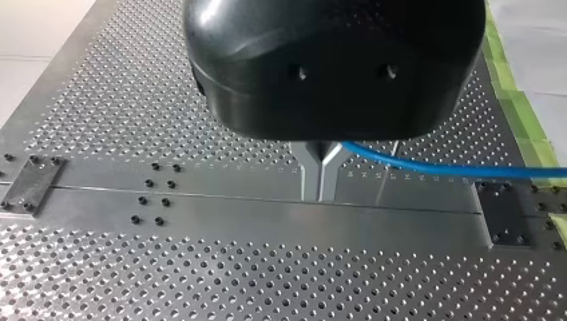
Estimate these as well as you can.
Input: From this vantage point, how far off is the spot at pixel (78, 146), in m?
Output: Approximately 0.601 m.
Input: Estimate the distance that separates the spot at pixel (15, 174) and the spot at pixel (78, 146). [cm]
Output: About 8.8 cm apart.
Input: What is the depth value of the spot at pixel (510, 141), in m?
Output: Depth: 0.624 m.
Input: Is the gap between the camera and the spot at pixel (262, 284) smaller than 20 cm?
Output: nope
